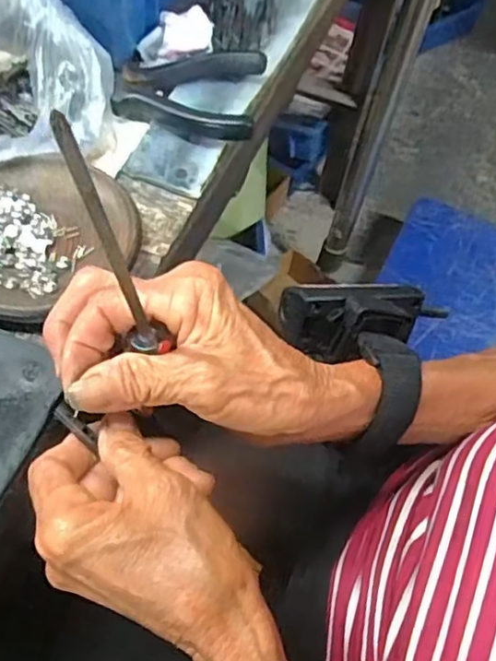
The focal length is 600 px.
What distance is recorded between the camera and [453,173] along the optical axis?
1.467 m

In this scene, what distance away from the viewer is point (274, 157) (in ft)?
4.246

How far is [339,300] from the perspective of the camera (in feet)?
1.015

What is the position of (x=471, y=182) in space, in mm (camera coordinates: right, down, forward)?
(487, -300, 1467)

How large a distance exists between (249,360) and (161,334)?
0.038m

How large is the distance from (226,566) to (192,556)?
1.3 cm

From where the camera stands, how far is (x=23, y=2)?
1.333ft

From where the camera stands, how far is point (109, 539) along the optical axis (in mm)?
201

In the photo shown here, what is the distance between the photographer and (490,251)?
1.173 meters

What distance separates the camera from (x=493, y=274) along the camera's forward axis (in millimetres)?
1142

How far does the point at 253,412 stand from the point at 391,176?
127.6cm

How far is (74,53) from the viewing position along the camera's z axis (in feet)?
1.361

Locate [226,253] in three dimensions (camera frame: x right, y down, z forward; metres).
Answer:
(-0.036, -0.097, 0.911)

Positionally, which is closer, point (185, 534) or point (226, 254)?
point (185, 534)

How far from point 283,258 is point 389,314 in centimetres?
88.6

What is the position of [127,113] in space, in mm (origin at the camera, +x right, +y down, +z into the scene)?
(-80, -132, 424)

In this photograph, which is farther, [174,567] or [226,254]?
[226,254]

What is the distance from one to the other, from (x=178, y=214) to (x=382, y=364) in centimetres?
17.3

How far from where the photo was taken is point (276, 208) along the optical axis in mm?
1325

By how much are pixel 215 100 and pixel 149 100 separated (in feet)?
0.163
